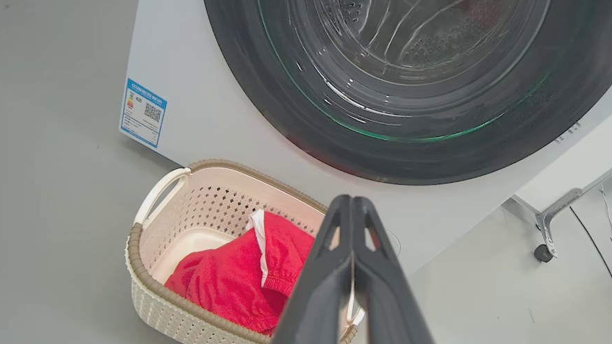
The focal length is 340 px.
What's farther from the viewpoint: point (x=600, y=169) or point (x=216, y=145)?

point (x=600, y=169)

Report the depth value at point (x=346, y=29).

39.8 cm

Give me the depth of point (x=411, y=89).

39.9 cm

How far does point (x=18, y=250) sit from point (x=465, y=74)?

51.1 cm

